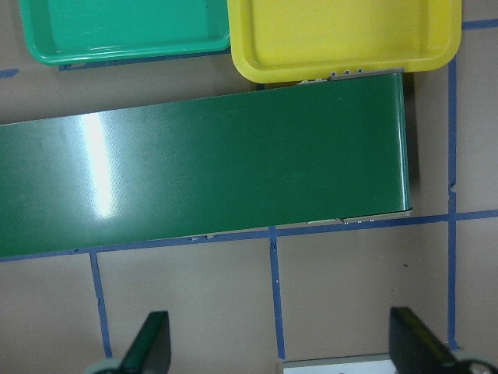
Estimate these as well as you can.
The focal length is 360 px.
Query: For alignment with the green tray at column 66, row 31, what lateral step should the arm take, in mm? No need to be exact.
Result: left: 239 mm
Query: How far is the yellow tray at column 285, row 40 laterally from where the fingertips are, in mm? No need to be exact.
Result: right: 31 mm
Query: Tell me how much farther the gripper must advance to line up with the yellow tray at column 285, row 40. Give it in mm. No need to be exact.
Result: 309 mm
Query: How far is it, along the gripper's heading, from the fingertips to the green tray at column 66, row 31, in mm? No need to be exact.
Result: 308 mm
